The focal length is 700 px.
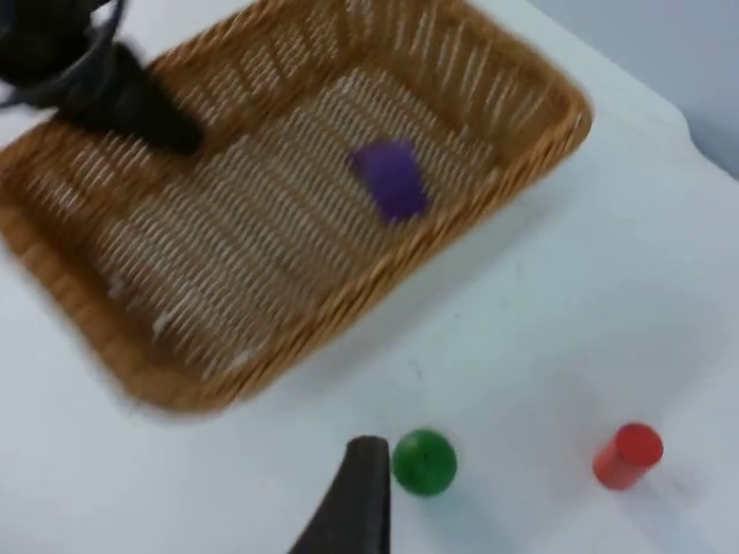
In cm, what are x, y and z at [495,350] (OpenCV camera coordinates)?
(9.9, 4.1, 54.5)

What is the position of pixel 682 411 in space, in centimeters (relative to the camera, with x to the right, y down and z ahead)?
(23.0, 8.4, 51.9)

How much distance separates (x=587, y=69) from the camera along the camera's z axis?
702 mm

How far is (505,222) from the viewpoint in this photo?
607 mm

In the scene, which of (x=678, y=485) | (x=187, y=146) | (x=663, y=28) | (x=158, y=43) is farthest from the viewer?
(x=158, y=43)

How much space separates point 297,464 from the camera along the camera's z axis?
50.1 centimetres

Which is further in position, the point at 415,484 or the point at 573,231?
the point at 573,231

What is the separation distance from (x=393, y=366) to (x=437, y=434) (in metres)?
0.078

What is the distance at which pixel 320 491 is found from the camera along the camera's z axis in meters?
0.491

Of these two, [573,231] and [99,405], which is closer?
[99,405]

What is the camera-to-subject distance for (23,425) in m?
0.518

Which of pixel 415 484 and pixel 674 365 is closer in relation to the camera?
pixel 415 484

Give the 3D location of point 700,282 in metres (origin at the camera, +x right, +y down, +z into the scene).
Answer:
(0.269, -0.012, 0.575)

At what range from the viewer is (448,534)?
474 mm

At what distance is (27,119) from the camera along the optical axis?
672mm

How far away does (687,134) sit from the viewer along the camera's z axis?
2.156 feet

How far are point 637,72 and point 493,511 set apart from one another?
1.531 ft

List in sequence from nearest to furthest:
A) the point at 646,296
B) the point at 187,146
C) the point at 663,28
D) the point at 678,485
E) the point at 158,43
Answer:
the point at 187,146, the point at 678,485, the point at 646,296, the point at 663,28, the point at 158,43

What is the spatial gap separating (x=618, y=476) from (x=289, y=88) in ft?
1.283

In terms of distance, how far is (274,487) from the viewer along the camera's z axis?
49.2 centimetres

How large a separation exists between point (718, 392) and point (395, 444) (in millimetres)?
243

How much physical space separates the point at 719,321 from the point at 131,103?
0.456 meters

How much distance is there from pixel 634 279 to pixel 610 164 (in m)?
0.123
